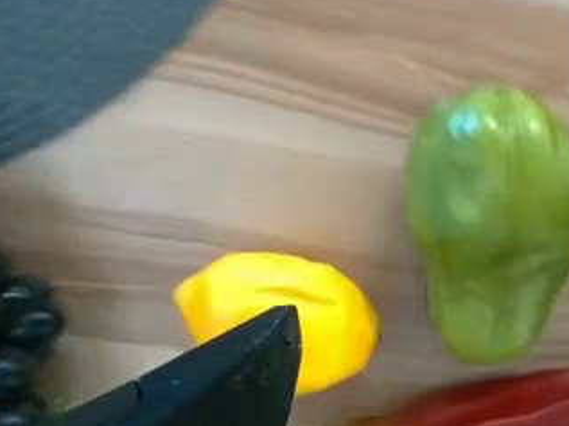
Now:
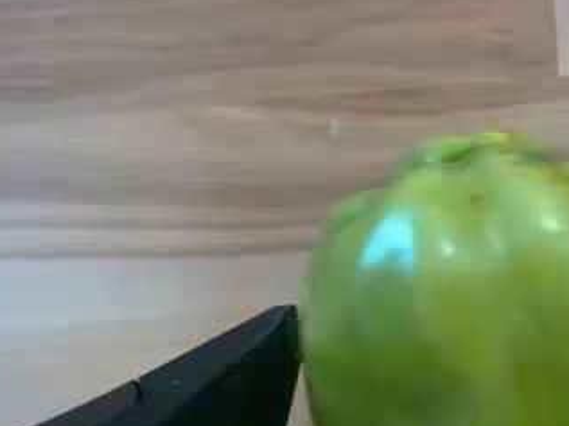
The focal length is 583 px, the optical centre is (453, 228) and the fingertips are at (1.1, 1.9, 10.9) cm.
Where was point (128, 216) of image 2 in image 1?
[336, 99]
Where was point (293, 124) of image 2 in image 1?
[432, 76]
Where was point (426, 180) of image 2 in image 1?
[486, 95]
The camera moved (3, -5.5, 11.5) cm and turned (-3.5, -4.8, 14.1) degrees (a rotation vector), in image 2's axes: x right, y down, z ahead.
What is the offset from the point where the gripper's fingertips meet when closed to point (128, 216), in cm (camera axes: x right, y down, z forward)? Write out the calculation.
Match in image 1: (336, 99)
Lens distortion: small
With the camera's turn undone = (336, 99) rotated by (3.5, 4.8, -14.1) degrees = (352, 90)
Disparity in x = 352 - 128 = 224 px
Pixels from centre = 352 - 453 = -101 px
Depth = (focal length * move right - pixels from centre * move ahead) / disparity = (583 * 3 - (-101) * 11.5) / 224 = (1749 - (-1161.5)) / 224 = 2910.5 / 224 = 13.0 cm
Right of the camera = (x - centre x) * depth / focal length = (128 - 453) * 13.0 / 583 = -7.2 cm
Down from the camera = (y - centre y) * depth / focal length = (216 - 228) * 13.0 / 583 = -0.3 cm
From the fingertips = (right, down, depth) - fingertips = (-7.2, -0.3, 13.0) - (1.1, 1.9, 10.9) = (-8.3, -2.2, 2.1) cm
Between the fingers? no
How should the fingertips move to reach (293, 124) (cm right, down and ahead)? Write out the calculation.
Match in image 1: (432, 76)
Lens distortion: small
With the camera's turn undone = (432, 76) rotated by (3.5, 4.8, -14.1) degrees = (439, 42)
Disparity in x = 439 - 293 = 146 px
Pixels from centre = 439 - 453 = -14 px
Depth = (focal length * move right - pixels from centre * move ahead) / disparity = (583 * 3 - (-14) * 11.5) / 146 = (1749 - (-161)) / 146 = 1910 / 146 = 13.1 cm
Right of the camera = (x - centre x) * depth / focal length = (293 - 453) * 13.1 / 583 = -3.6 cm
Down from the camera = (y - centre y) * depth / focal length = (124 - 228) * 13.1 / 583 = -2.3 cm
From the fingertips = (right, down, depth) - fingertips = (-3.6, -2.3, 13.1) - (1.1, 1.9, 10.9) = (-4.7, -4.2, 2.2) cm
Between the fingers? no
